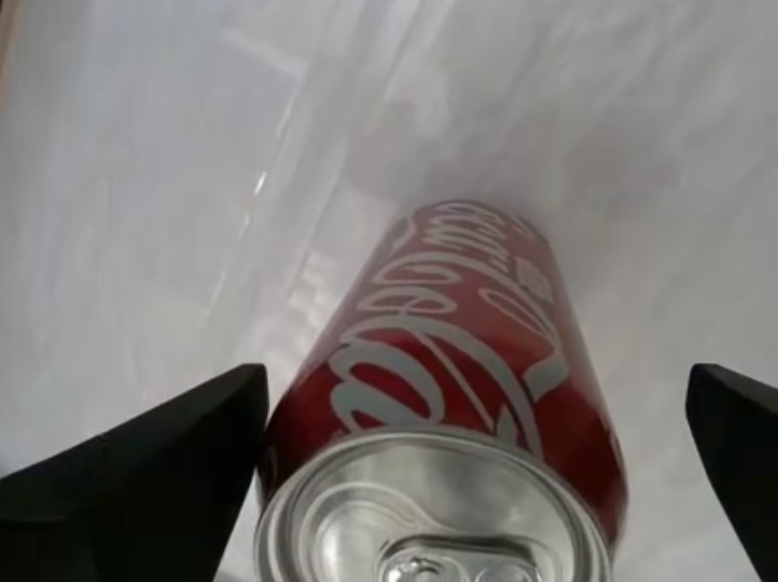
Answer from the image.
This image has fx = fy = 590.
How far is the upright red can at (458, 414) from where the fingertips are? Approximately 2.4 centimeters.
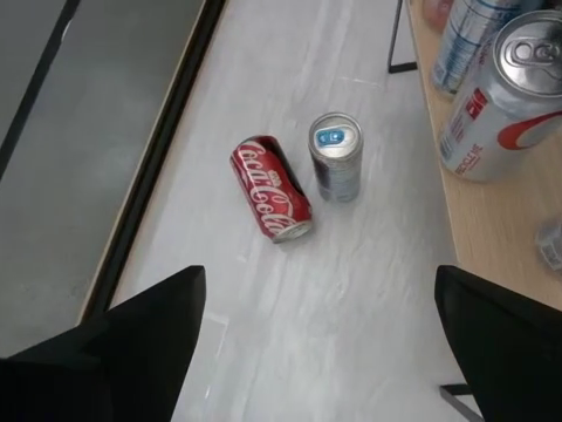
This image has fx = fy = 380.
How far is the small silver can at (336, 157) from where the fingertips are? Approximately 25.6 centimeters.
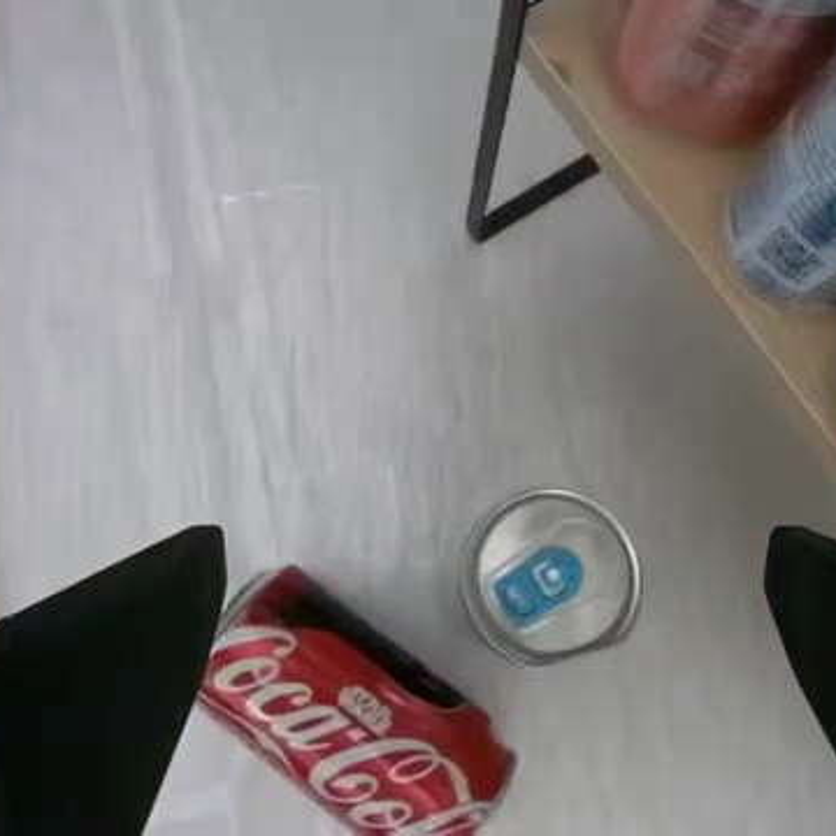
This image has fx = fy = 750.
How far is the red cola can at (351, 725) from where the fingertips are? Approximately 18.1 centimeters.
